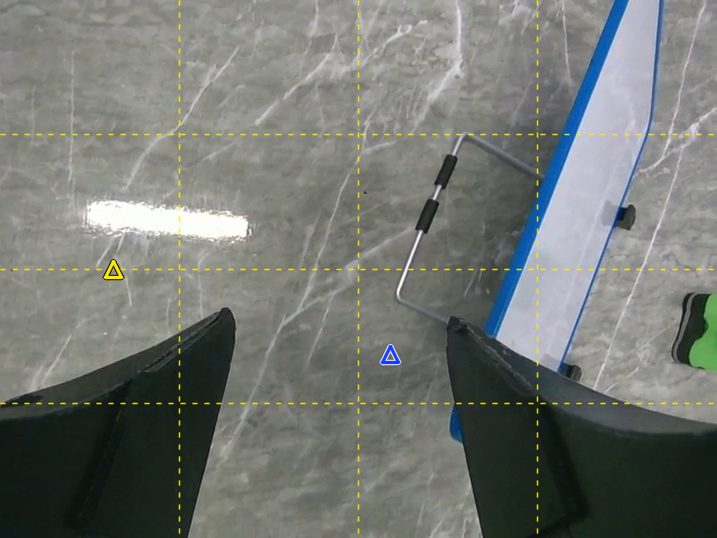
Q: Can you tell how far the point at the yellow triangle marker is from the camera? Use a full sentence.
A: The depth of the point at the yellow triangle marker is 29.8 cm.
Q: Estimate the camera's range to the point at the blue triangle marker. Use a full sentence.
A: The range from the camera to the point at the blue triangle marker is 34.9 cm.
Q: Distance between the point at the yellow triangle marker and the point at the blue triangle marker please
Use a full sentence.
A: From the point at the yellow triangle marker to the point at the blue triangle marker it is 21.1 cm.
